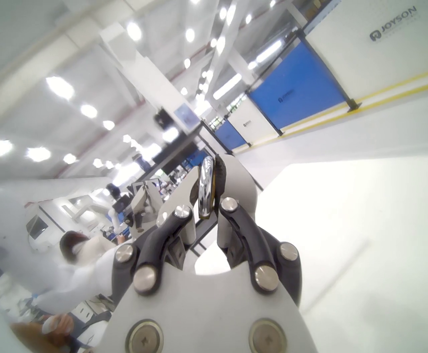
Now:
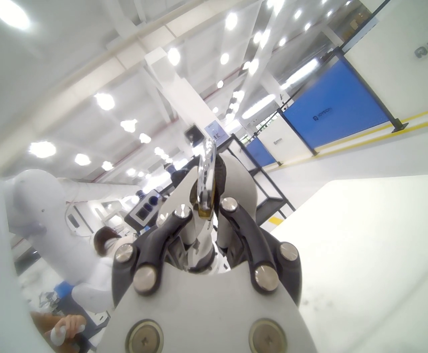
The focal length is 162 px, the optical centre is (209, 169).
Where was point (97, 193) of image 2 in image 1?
[62, 189]
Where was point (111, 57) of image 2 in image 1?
[60, 35]
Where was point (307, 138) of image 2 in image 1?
[273, 119]
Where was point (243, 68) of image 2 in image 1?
[210, 45]
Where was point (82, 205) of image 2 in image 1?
[47, 204]
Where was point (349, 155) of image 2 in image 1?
[310, 134]
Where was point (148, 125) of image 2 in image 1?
[112, 111]
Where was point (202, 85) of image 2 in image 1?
[168, 64]
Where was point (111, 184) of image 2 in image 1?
[77, 178]
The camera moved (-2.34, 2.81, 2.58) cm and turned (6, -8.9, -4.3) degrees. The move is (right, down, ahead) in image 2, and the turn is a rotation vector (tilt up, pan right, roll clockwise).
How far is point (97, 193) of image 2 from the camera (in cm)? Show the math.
Same point in image 1: (62, 189)
Lens distortion: too large to triangulate
Depth by eye ≈ 579.5 cm
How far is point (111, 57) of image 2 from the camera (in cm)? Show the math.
Same point in image 1: (60, 35)
Lens distortion: too large to triangulate
Depth by eye ≈ 295.1 cm
